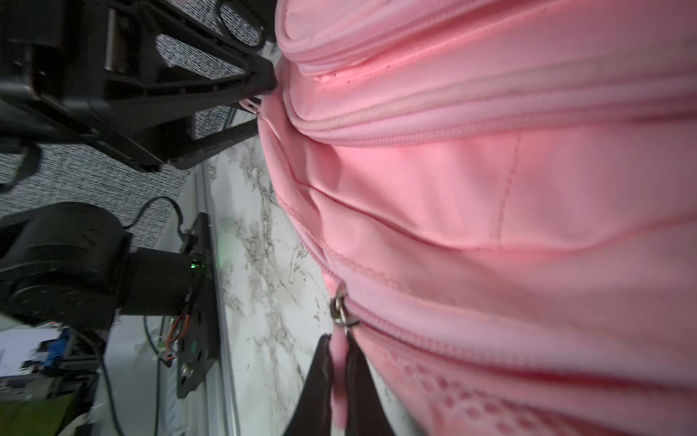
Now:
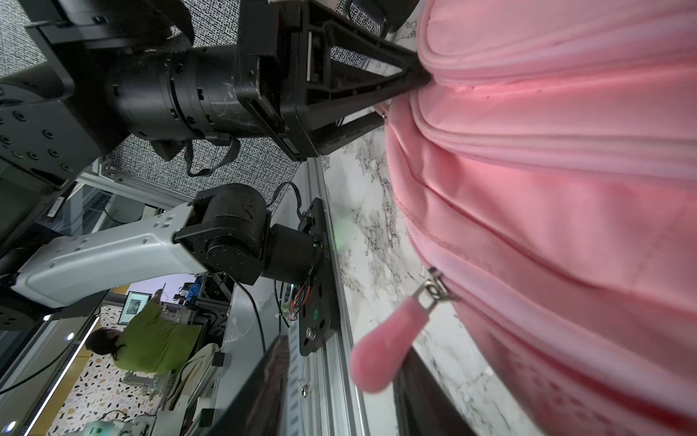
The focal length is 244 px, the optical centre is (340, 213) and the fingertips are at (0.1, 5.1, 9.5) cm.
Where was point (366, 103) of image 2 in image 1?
[202, 100]
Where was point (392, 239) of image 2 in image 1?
[268, 248]
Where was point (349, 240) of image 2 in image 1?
[231, 255]
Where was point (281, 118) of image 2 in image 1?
[76, 117]
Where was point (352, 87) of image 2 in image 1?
[179, 84]
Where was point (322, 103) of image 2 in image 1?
[133, 99]
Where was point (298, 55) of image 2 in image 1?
[91, 35]
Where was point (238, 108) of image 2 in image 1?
[7, 107]
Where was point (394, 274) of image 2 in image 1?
[268, 285]
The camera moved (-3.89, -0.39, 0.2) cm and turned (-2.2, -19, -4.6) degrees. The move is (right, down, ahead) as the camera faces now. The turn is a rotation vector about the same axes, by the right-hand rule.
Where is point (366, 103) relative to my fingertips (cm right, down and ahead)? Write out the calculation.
In image 1: (202, 100)
Lens distortion: small
Corrected for the turn = (202, 100) rotated by (2.2, 19, 4.6) degrees = (302, 95)
Shift in x = 302 - 366 = -64 px
Pixels from centre = 302 - 340 = -38 px
Depth = (focal length * move right - pixels from centre * move ahead) / shift = (244 * (-3.89) - (-38) * 0.2) / (-64) = (-949.16 - (-7.6)) / (-64) = -941.56 / (-64) = 14.7 cm
Right of the camera ~ 1.5 cm
Down from the camera ~ -6.2 cm
Offset = (right, down, depth) - fingertips = (1.5, -6.2, 14.7) - (0.1, 5.1, 9.5) = (1.4, -11.3, 5.2) cm
Between the fingers? no
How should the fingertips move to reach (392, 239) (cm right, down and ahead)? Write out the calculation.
In image 1: (268, 248)
Lens distortion: small
Corrected for the turn = (268, 248) rotated by (2.2, 19, 4.6) degrees = (349, 235)
Shift in x = 349 - 392 = -43 px
Pixels from centre = 349 - 340 = 9 px
Depth = (focal length * move right - pixels from centre * move ahead) / shift = (244 * (-3.89) - 9 * 0.2) / (-43) = (-949.16 - 1.8) / (-43) = -950.96 / (-43) = 22.1 cm
Right of the camera ~ 4.7 cm
Down from the camera ~ 2.2 cm
Offset = (right, down, depth) - fingertips = (4.7, 2.2, 22.1) - (0.1, 5.1, 9.5) = (4.6, -2.9, 12.6) cm
Between the fingers? no
